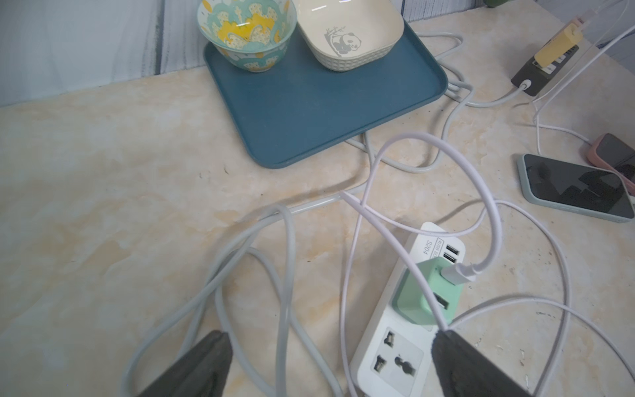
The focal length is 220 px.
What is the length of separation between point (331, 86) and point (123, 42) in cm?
25.9

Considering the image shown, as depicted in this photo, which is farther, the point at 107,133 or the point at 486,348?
the point at 107,133

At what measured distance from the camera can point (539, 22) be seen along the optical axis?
491 mm

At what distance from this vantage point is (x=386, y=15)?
1.038ft

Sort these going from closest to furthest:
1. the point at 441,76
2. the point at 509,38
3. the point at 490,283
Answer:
1. the point at 490,283
2. the point at 441,76
3. the point at 509,38

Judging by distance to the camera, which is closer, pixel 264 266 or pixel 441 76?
pixel 264 266

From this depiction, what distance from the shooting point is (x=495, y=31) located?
1.486 ft

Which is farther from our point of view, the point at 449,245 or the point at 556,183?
the point at 556,183

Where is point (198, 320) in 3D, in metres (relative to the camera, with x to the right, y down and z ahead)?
(-0.107, 0.090, 0.190)

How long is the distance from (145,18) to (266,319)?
354 millimetres

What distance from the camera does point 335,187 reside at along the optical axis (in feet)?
0.852

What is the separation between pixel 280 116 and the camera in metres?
0.281

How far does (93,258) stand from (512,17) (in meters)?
0.808

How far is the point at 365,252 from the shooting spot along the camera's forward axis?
23.3 centimetres

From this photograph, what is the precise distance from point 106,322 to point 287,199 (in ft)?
0.597

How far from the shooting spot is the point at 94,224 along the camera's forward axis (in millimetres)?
213

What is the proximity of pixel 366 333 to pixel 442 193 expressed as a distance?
7.18 inches

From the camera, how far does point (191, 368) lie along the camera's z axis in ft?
0.225

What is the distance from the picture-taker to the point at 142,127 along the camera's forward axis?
0.861ft

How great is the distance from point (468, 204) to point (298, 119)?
23.5 cm

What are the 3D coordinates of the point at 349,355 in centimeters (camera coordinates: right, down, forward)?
(2.2, 12.1, 19.5)

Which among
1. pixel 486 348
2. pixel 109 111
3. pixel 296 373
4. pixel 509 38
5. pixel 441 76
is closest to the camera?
pixel 296 373

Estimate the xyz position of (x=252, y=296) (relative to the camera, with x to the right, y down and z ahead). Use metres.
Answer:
(-0.066, 0.075, 0.204)
